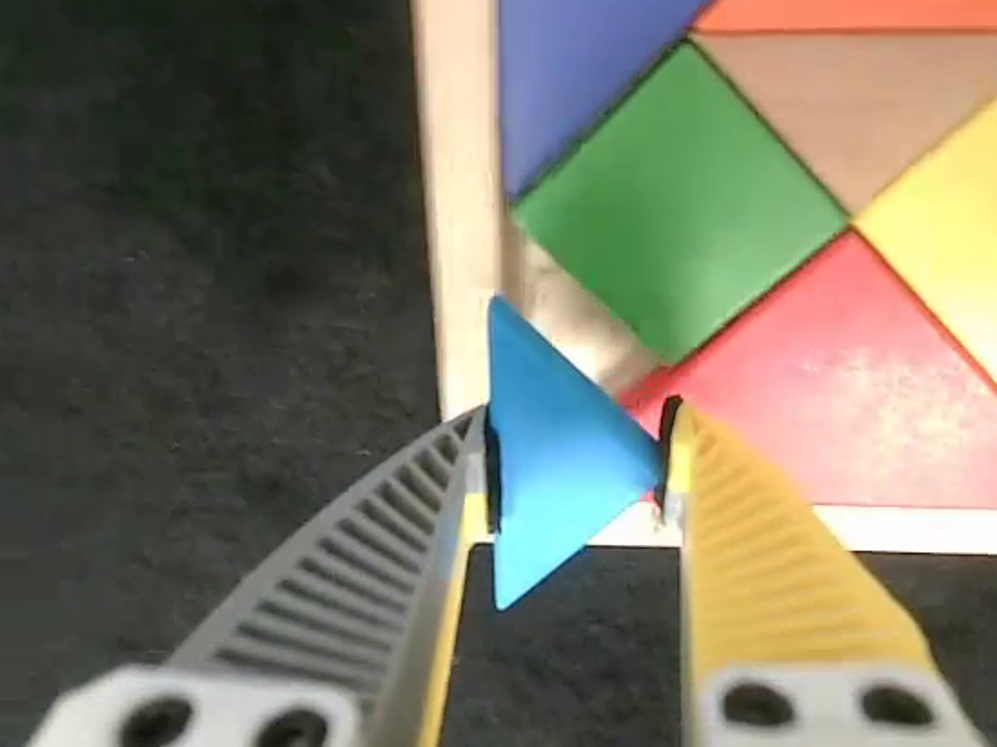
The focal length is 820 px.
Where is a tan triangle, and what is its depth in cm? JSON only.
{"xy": [874, 91], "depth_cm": 11.3}
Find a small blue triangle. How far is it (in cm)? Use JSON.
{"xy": [545, 491], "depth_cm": 11.7}
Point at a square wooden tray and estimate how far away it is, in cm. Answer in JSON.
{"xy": [456, 155], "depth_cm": 12.3}
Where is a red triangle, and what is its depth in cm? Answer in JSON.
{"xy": [854, 402], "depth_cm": 13.1}
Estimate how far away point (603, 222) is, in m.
0.123
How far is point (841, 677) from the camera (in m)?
0.076
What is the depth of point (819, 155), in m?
0.117
